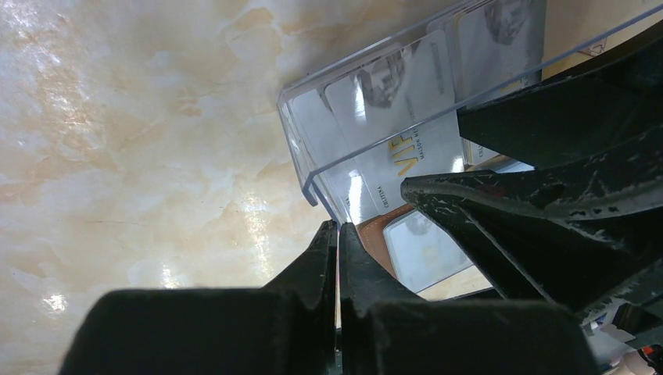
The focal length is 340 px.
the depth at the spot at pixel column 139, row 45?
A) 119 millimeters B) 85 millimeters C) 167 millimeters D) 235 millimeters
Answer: A
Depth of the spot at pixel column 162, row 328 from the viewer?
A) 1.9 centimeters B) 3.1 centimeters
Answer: B
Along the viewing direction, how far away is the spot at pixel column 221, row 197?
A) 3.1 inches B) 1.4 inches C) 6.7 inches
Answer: C
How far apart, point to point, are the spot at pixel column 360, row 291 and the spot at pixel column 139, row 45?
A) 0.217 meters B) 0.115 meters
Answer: B
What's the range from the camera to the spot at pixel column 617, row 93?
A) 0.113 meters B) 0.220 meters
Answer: A
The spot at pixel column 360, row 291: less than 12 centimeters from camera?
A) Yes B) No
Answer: A
